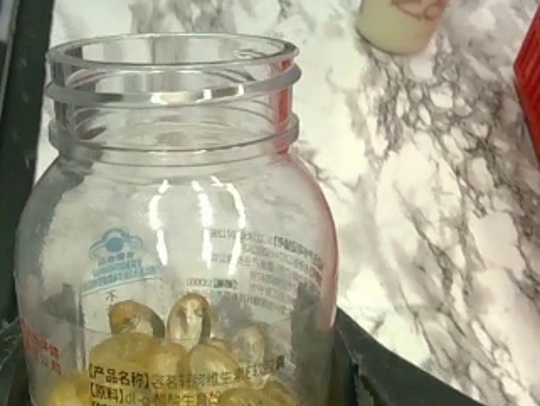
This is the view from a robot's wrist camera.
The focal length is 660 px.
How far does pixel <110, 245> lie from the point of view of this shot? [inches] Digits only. 3.4
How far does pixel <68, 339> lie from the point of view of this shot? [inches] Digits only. 3.6
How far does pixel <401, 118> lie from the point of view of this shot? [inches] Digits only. 23.8
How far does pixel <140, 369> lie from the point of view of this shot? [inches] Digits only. 3.4
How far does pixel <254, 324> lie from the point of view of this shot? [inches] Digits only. 3.6
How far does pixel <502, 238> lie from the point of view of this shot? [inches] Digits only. 21.2
